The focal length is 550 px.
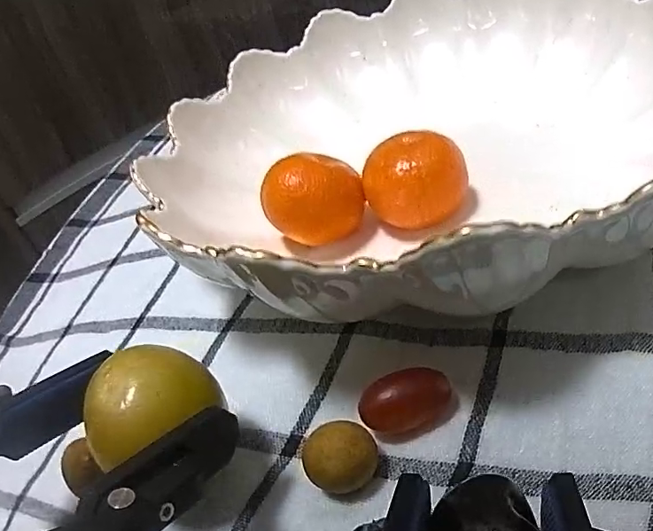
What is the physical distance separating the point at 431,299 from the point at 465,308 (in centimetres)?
1.2

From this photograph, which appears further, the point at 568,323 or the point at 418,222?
the point at 418,222

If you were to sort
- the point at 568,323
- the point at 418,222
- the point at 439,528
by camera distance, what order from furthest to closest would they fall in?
the point at 418,222 > the point at 568,323 > the point at 439,528

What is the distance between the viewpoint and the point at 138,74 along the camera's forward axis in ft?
2.198

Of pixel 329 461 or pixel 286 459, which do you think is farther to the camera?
pixel 286 459

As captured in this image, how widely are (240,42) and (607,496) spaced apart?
26.59 inches

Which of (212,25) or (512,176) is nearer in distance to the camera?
(512,176)

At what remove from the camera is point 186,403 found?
0.499 feet

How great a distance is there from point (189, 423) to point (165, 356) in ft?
0.079

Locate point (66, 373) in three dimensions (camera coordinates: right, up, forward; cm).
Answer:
(-8.8, -3.1, 16.5)

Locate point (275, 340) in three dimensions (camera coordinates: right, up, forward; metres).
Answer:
(-0.022, -0.030, 0.225)

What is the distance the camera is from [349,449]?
152 millimetres

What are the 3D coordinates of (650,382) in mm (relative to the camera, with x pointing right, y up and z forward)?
(99, -35, 144)

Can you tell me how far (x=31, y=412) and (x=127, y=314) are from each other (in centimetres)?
13.4

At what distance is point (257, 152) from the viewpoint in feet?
1.025

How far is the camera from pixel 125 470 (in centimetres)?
12.1

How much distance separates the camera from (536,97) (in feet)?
0.957

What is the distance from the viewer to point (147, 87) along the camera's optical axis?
0.683m

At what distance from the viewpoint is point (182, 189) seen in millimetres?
257

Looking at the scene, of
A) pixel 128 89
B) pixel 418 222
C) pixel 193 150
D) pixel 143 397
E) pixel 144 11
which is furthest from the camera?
pixel 128 89

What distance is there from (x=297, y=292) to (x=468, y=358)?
6.5 cm

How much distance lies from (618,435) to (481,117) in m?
0.208

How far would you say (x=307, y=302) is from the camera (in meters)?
0.169
